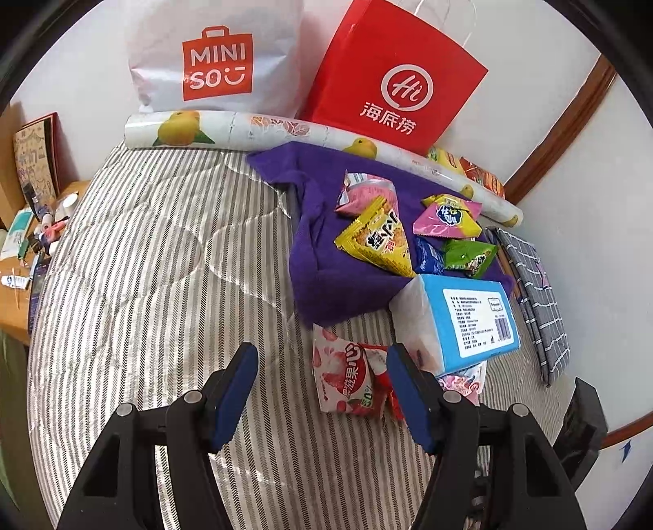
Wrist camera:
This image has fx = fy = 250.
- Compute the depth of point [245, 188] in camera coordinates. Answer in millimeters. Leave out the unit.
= 265
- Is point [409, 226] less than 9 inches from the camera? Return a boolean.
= False
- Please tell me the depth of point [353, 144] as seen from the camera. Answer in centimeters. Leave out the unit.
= 30.9
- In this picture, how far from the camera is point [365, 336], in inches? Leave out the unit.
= 8.9
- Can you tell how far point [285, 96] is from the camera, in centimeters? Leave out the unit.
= 27.2
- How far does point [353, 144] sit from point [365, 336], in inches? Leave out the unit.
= 10.0
